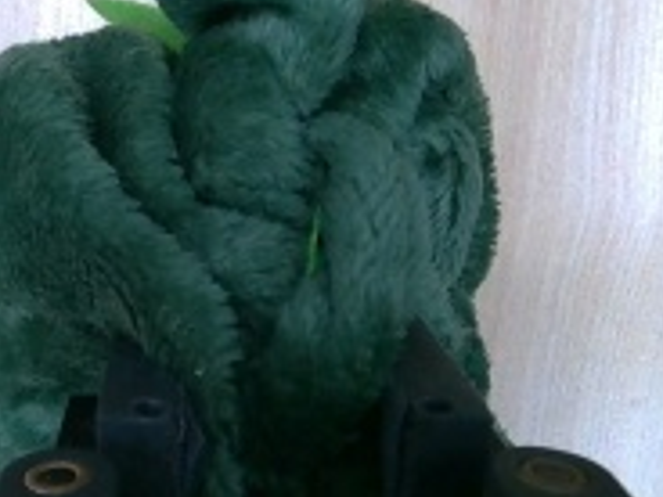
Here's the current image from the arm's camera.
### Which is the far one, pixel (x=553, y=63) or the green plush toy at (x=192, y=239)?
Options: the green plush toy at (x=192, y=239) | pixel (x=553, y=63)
pixel (x=553, y=63)

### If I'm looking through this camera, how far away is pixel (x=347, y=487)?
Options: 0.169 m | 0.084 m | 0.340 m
0.084 m

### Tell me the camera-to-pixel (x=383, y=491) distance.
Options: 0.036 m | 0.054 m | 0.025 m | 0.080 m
0.080 m

